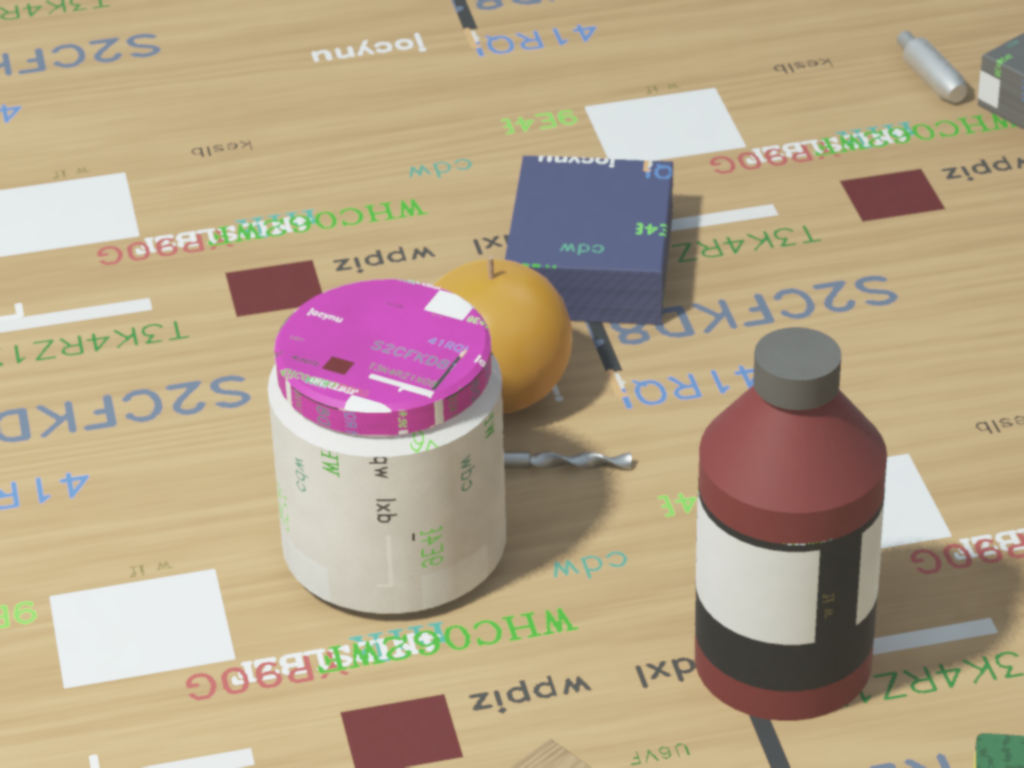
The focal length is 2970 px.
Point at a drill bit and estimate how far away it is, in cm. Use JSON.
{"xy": [559, 460], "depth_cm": 119.8}
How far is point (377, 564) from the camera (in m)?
1.112
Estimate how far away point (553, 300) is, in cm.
120.8
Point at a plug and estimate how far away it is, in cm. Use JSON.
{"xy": [932, 67], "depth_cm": 140.9}
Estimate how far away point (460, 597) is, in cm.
114.2
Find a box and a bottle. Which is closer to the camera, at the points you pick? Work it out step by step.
Box: at (596, 233), depth ≈ 128.0 cm
Bottle: at (789, 537), depth ≈ 103.1 cm
Depths: 103.1 < 128.0
Closer to the camera: bottle
